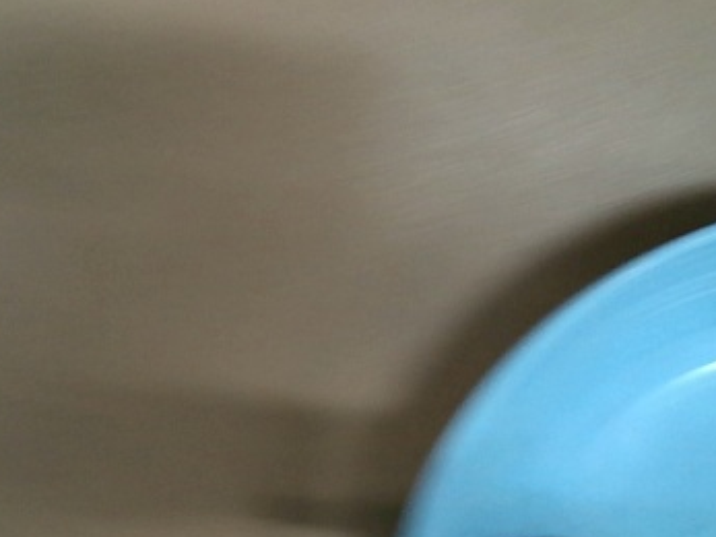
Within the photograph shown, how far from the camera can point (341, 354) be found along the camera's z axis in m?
0.20

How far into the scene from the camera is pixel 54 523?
0.658ft

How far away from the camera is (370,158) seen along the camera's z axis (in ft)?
0.62

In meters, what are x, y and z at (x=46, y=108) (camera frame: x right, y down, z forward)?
(-0.073, -0.037, 0.184)

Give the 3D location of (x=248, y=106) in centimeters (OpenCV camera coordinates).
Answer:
(-2.6, -3.7, 18.6)

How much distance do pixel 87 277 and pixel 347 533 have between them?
0.09 metres

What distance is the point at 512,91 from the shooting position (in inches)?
7.40

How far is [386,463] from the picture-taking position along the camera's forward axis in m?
0.20

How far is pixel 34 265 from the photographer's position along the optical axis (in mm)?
190

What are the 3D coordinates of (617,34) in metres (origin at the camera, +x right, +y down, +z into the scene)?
(0.058, -0.052, 0.187)

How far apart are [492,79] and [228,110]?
0.200 ft

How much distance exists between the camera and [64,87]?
183 millimetres

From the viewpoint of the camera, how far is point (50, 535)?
201 millimetres

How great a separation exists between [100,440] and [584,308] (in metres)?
0.12

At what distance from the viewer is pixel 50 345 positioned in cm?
19.3

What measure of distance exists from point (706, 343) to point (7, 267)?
168 mm

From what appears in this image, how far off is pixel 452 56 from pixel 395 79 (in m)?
0.01

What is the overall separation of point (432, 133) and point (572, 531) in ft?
0.34
